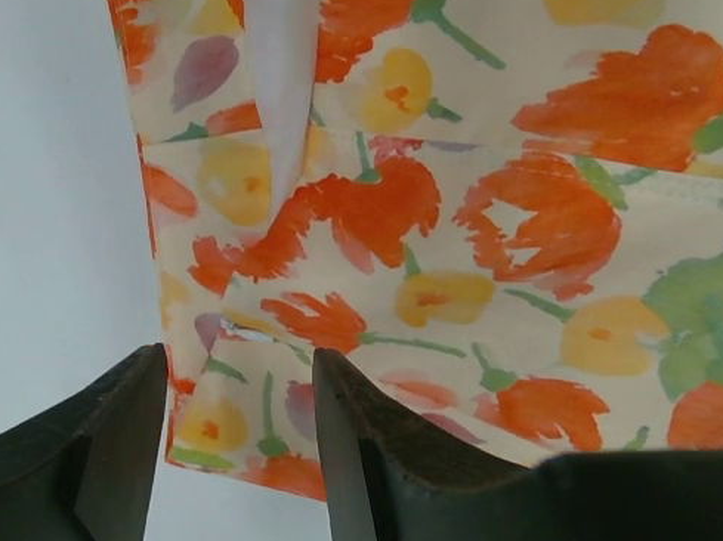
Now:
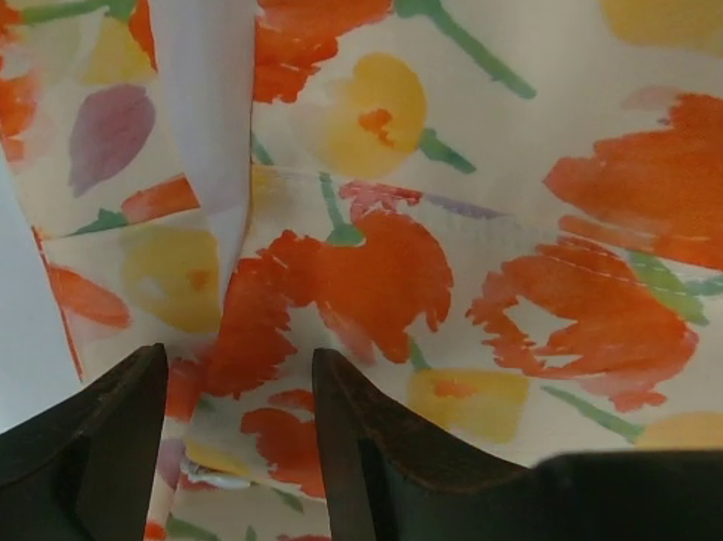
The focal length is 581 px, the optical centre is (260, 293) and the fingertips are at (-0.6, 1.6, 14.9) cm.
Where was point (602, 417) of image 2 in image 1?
[545, 305]
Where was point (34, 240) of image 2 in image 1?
[137, 144]
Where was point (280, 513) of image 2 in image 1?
[292, 363]
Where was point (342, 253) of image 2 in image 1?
[364, 188]
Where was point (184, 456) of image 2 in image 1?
[222, 316]
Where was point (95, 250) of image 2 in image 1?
[181, 154]
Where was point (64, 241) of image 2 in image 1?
[159, 146]
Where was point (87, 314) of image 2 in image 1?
[167, 204]
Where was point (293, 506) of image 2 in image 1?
[303, 360]
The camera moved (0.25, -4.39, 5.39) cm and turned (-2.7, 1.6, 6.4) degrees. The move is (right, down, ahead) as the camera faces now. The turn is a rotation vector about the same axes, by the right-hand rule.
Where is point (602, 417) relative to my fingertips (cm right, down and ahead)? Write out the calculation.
In image 1: (545, 305)
Lens distortion: small
Without the rotation = (545, 305) rotated by (2.7, -1.6, -6.4) degrees = (524, 247)
Shift in y = 247 − 417 = -170 px
Pixels from centre = 247 − 293 = -46 px
Depth = (focal length × move down − pixels from centre × move ahead) ÷ shift = (581 × (-4.39) − (-46) × 5.39) ÷ (-170) = (-2550.59 − (-247.94)) ÷ (-170) = -2302.65 ÷ (-170) = 13.5 cm
Right of the camera ≈ 8.1 cm
Down from the camera ≈ 2.9 cm
From the fingertips = (right, down, depth) − fingertips = (8.1, 2.9, 13.5) − (-0.6, 1.6, 14.9) = (8.7, 1.3, -1.4) cm
If I closed now, would that point be between the fingertips? no
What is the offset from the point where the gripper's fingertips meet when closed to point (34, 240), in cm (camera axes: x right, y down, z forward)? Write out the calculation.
In image 1: (137, 144)
Lens distortion: small
Without the rotation = (137, 144) rotated by (2.7, -1.6, -6.4) degrees = (101, 129)
Shift in y = 129 − 240 = -111 px
Pixels from centre = 129 − 293 = -164 px
Depth = (focal length × move down − pixels from centre × move ahead) ÷ shift = (581 × (-4.39) − (-164) × 5.39) ÷ (-111) = (-2550.59 − (-883.96)) ÷ (-111) = -1666.63 ÷ (-111) = 15.0 cm
Right of the camera = (x − centre x) × depth ÷ focal length = (34 − 260) × 15.0 ÷ 581 = -5.8 cm
Down from the camera = (y − centre y) × depth ÷ focal length = (240 − 293) × 15.0 ÷ 581 = -1.4 cm
From the fingertips = (right, down, depth) − fingertips = (-5.8, -1.4, 15.0) − (-0.6, 1.6, 14.9) = (-5.2, -3.0, 0.1) cm
If I closed now, would that point be between the fingertips? no
